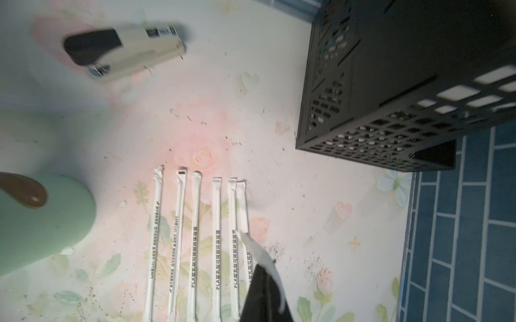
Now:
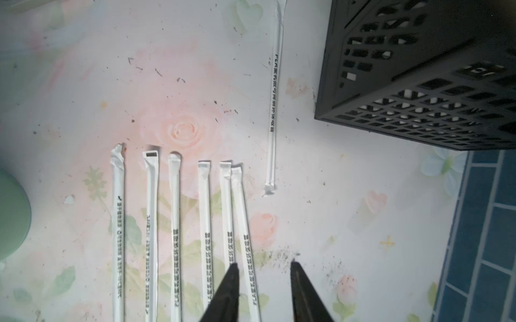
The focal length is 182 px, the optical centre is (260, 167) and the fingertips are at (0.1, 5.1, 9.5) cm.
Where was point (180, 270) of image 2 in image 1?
[197, 259]
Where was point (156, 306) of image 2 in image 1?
[177, 287]
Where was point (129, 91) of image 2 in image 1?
[169, 130]
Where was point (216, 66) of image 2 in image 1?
[227, 114]
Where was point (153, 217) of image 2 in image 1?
[179, 217]
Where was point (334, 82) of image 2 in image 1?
[307, 125]
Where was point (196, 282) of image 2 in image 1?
[208, 269]
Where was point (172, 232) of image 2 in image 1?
[192, 229]
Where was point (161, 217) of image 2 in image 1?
[185, 217]
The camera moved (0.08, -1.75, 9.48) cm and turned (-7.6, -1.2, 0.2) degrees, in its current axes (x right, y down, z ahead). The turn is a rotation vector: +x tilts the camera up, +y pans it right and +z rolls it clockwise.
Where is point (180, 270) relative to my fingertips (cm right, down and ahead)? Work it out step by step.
In image 1: (197, 259)
Lens distortion: small
Corrected for the turn = (197, 259) rotated by (7.6, 1.2, -0.2) degrees = (205, 230)
Shift in y = 230 - 270 = -40 px
Pixels from centre = 230 - 167 = 63 px
Depth = (focal length · move down - pixels from centre · move ahead) / shift = (182 · (-1.75) - 63 · 9.48) / (-40) = (-318.5 - 597.24) / (-40) = -915.74 / (-40) = 22.9 cm
Right of the camera ≈ -10.1 cm
Down from the camera ≈ 12.2 cm
From the fingertips = (right, down, depth) - fingertips = (-10.1, 12.2, 22.9) - (0.1, 5.1, 9.5) = (-10.2, 7.1, 13.4) cm
Between the fingers? no
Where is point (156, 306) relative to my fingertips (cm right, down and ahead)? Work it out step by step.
In image 1: (177, 287)
Lens distortion: small
Corrected for the turn = (177, 287) rotated by (7.6, 1.2, -0.2) degrees = (188, 254)
Shift in y = 254 - 306 = -52 px
Pixels from centre = 254 - 167 = 87 px
Depth = (focal length · move down - pixels from centre · move ahead) / shift = (182 · (-1.75) - 87 · 9.48) / (-52) = (-318.5 - 824.76) / (-52) = -1143.26 / (-52) = 22.0 cm
Right of the camera ≈ -12.7 cm
Down from the camera ≈ 15.8 cm
From the fingertips = (right, down, depth) - fingertips = (-12.7, 15.8, 22.0) - (0.1, 5.1, 9.5) = (-12.8, 10.7, 12.5) cm
Between the fingers? no
